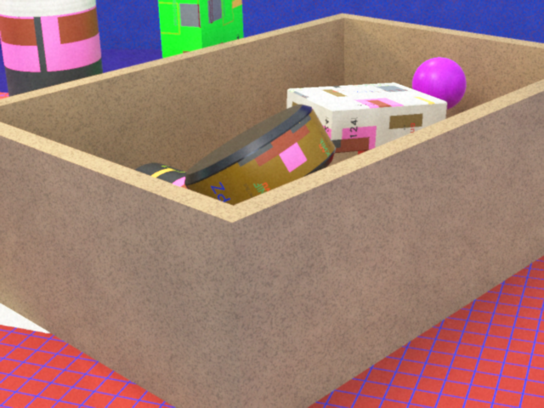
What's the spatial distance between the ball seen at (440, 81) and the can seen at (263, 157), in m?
approx. 0.238 meters
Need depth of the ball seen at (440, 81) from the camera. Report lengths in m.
approx. 0.692 meters
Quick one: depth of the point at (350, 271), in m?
approx. 0.490 meters
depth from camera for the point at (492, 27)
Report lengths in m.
approx. 3.885 meters
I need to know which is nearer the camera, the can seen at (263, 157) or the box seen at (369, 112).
the can
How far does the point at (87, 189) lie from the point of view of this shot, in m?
approx. 0.493 meters
